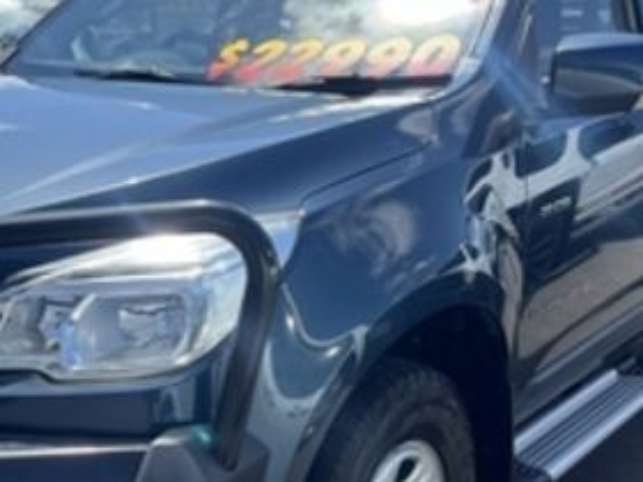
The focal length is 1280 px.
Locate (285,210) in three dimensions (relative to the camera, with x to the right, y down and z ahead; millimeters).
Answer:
(-69, -59, 2464)

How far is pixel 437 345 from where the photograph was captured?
9.91ft

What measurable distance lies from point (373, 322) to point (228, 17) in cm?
151

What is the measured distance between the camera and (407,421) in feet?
8.94

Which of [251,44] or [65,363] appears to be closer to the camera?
[65,363]

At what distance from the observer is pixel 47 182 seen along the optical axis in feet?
7.95

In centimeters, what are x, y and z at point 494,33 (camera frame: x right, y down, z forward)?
(43, -52, 337)

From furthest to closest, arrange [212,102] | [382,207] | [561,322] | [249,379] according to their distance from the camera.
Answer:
1. [561,322]
2. [212,102]
3. [382,207]
4. [249,379]

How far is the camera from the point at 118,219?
2101mm

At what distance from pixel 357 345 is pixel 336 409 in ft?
0.43

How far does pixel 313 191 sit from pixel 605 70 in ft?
3.76

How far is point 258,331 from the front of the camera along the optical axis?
2189 millimetres

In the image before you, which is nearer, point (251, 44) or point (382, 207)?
point (382, 207)

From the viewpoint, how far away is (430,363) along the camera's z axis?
9.87 ft

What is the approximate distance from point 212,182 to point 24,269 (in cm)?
43

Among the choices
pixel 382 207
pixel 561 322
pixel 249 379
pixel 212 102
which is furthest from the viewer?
pixel 561 322

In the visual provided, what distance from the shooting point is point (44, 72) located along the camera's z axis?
12.5ft

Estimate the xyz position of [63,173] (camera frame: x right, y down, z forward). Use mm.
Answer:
(-501, -133, 2470)

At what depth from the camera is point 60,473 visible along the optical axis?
2069 millimetres

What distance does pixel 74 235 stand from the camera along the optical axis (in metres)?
2.11

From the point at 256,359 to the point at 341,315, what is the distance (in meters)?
0.31

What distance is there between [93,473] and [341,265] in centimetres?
67

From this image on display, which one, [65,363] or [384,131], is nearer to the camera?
[65,363]
